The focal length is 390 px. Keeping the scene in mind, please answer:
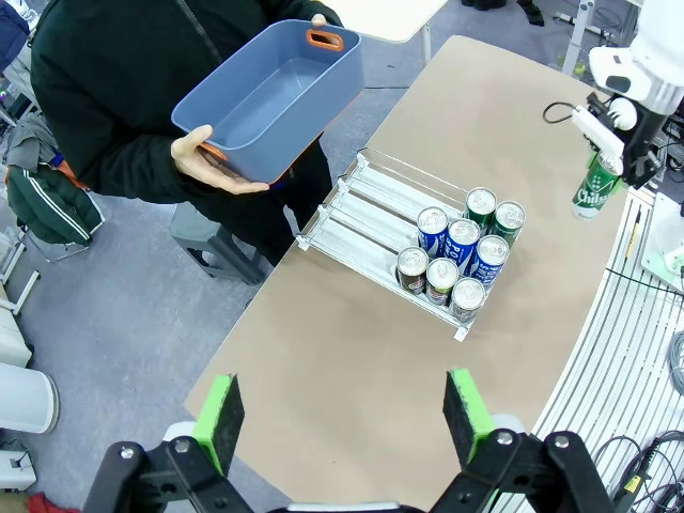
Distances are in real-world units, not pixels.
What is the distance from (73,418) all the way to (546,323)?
2.300m

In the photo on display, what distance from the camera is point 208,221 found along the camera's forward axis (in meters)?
1.452

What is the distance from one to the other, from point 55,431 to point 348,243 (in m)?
2.193

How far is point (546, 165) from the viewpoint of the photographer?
756 mm

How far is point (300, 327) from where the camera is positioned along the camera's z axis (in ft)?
2.405

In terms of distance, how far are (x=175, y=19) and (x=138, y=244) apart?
5.842ft

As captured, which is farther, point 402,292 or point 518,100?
point 518,100

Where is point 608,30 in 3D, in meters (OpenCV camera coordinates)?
(1.994, -1.722, 2.020)

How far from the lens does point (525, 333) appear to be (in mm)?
646

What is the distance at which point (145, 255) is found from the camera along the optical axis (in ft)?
6.385

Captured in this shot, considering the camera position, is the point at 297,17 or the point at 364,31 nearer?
the point at 297,17

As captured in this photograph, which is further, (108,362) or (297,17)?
(108,362)

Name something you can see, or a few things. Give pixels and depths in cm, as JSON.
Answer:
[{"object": "dispenser lanes", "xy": [376, 190], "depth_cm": 80.3}]

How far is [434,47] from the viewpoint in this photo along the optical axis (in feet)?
7.073

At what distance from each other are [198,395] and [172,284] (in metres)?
1.277

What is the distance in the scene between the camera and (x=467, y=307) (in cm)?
56.7

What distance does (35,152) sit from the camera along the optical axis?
145.1 cm

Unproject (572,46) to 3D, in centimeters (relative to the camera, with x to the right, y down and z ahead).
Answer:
(112.3, -104.6, 144.8)
